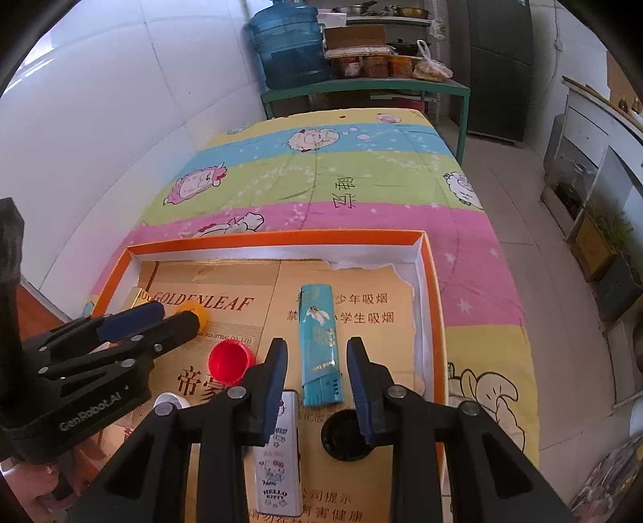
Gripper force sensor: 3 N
Prompt: The surface at (476, 263) is less than 7 centimetres from camera, true? Yes or no?
Response: no

Prompt: So how far is the spot seen at (277, 454) from the surface at (175, 153)?
Response: 55.0 centimetres

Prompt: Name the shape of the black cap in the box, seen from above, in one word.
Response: Round

Prompt: closer one? the striped quilt seen at (321, 181) / the spot seen at (277, 454)
Response: the spot seen at (277, 454)

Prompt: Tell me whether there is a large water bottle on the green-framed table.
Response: Yes, a large water bottle is standing on it.

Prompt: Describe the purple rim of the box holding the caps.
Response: The rim is orange, not purple.

Prompt: Camera distance of the black cap seen at (344, 433)?
Response: 11.2 centimetres

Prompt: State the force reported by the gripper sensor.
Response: 3 N

